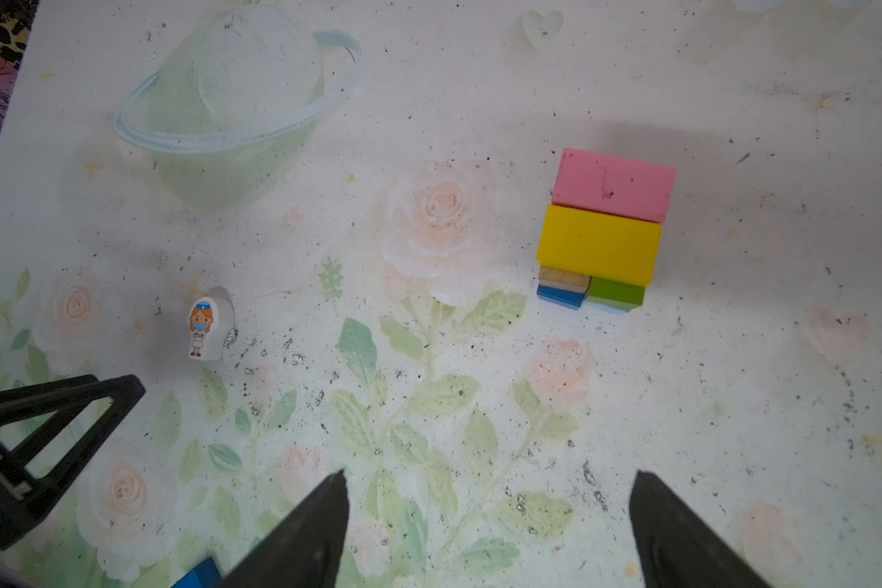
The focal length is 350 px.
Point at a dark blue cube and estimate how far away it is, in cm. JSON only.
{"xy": [561, 296], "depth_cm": 23.0}
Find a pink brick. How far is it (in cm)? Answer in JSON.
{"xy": [613, 184], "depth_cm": 18.6}
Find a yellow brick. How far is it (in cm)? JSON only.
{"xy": [598, 243], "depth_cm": 18.5}
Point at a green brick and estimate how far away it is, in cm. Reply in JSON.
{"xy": [615, 293], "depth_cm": 19.6}
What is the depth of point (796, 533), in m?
0.22
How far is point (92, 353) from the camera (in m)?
0.34
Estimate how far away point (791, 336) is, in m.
0.23
